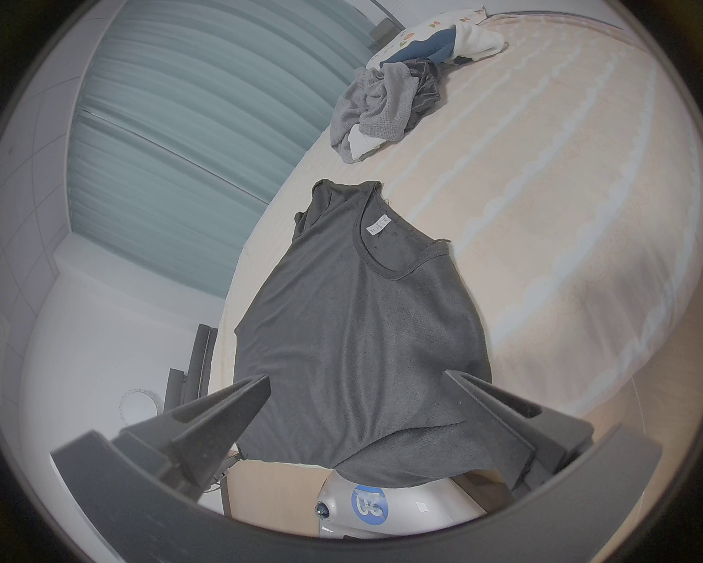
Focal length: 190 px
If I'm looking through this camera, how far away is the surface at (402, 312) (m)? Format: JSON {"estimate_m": 0.170}
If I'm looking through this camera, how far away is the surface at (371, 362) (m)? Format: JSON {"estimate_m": 0.175}
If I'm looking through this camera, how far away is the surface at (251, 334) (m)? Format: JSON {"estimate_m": 0.475}
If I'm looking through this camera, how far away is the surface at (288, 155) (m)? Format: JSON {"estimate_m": 1.319}
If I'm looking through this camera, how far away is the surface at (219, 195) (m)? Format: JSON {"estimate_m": 1.408}
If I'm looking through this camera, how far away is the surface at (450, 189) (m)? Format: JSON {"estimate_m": 0.180}
